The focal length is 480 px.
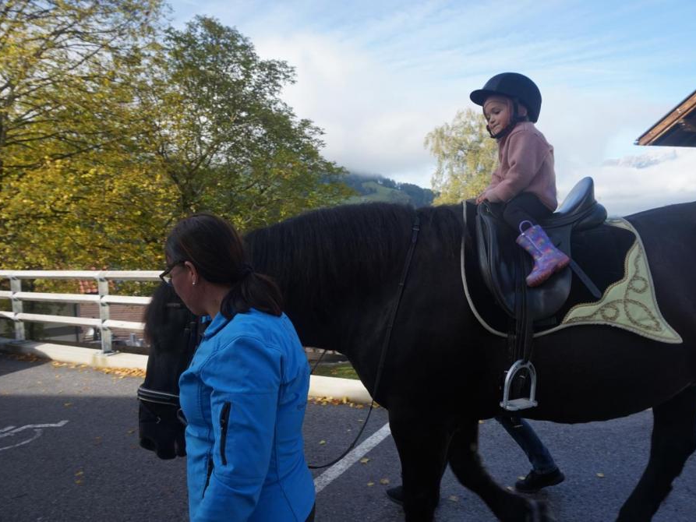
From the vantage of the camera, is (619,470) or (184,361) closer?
(184,361)

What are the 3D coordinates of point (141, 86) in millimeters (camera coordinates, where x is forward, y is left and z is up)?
(12372, 5246, 4433)

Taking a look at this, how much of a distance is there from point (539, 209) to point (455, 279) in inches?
22.4

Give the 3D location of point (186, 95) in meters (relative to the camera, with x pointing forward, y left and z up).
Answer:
(18.21, 6.04, 6.22)

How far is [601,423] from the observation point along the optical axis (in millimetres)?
4028

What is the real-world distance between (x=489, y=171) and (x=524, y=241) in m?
44.3

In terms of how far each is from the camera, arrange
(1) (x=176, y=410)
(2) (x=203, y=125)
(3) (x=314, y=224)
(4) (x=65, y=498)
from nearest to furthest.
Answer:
(1) (x=176, y=410)
(3) (x=314, y=224)
(4) (x=65, y=498)
(2) (x=203, y=125)

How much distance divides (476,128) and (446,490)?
148 feet

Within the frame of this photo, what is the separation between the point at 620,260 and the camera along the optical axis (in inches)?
82.4

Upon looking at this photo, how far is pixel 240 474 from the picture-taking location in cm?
113

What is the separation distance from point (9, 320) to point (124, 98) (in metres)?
5.77

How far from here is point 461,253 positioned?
6.97 feet

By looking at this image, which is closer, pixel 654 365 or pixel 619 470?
pixel 654 365

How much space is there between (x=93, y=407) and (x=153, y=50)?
10.4 metres

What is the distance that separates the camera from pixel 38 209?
417 inches

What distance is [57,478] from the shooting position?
11.7ft

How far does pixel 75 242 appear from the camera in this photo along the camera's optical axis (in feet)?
38.5

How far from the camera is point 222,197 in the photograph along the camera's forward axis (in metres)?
18.4

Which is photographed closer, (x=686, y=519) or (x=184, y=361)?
(x=184, y=361)

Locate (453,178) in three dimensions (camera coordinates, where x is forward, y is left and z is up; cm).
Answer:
(4513, -1002, 776)

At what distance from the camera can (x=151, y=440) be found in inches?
72.2

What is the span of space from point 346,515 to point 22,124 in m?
12.1

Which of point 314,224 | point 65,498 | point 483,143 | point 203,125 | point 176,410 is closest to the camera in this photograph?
point 176,410
